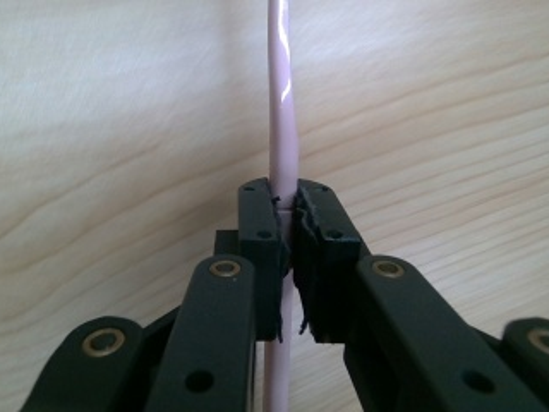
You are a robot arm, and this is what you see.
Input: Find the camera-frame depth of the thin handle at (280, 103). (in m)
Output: Around 0.102 meters.
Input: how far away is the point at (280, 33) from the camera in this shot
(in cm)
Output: It's about 10.8 centimeters away.
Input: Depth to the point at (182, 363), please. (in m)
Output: 0.051 meters from the camera.
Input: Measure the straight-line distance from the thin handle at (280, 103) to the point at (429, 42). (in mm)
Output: I'd say 69 millimeters.
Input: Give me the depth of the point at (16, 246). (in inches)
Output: Somewhere near 4.1 inches.
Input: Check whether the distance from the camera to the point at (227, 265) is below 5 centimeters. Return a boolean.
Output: false
